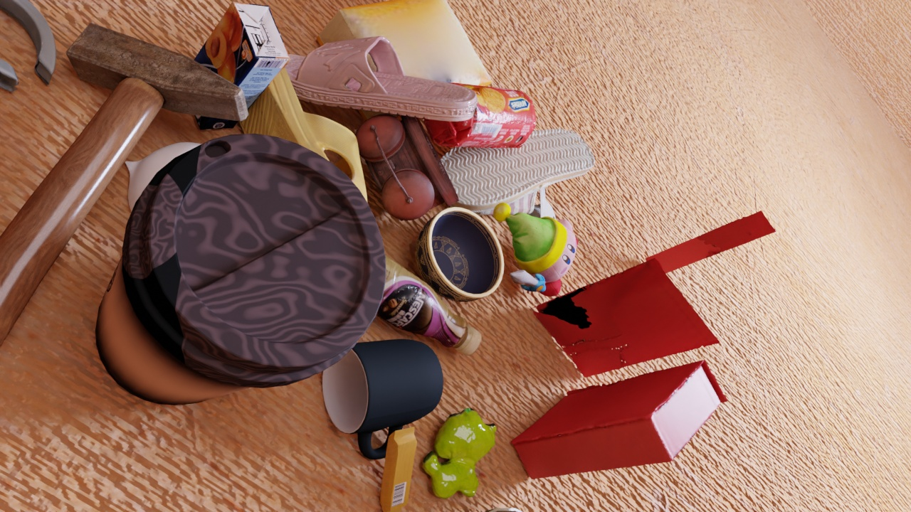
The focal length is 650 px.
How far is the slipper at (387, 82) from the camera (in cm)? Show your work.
Edge pixels: (285, 67), (474, 92)
Real size across the line of sight ≈ 20.8 cm
Size in pixels = √((474 − 285)² + (92 − 67)²) = 191 px
Distance from the camera = focal length × real size / size in pixels = 650 × 20.8 / 191 = 70.8 cm
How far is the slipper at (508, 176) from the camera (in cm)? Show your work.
Edge pixels: (453, 187), (593, 156)
Real size across the line of sight ≈ 20.0 cm
Size in pixels = √((593 − 453)² + (187 − 156)²) = 143 px
Distance from the camera = focal length × real size / size in pixels = 650 × 20.0 / 143 = 90.9 cm
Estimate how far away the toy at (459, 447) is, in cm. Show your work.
Edge pixels: (475, 410), (440, 498)
Real size across the line of sight ≈ 10.3 cm
Size in pixels = √((475 − 440)² + (498 − 410)²) = 95 px
Distance from the camera = focal length × real size / size in pixels = 650 × 10.3 / 95 = 70.5 cm
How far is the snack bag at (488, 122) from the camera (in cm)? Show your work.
Edge pixels: (424, 121), (535, 121)
Real size across the line of sight ≈ 14.0 cm
Size in pixels = 535 − 424 = 111 px
Distance from the camera = focal length × real size / size in pixels = 650 × 14.0 / 111 = 82.0 cm
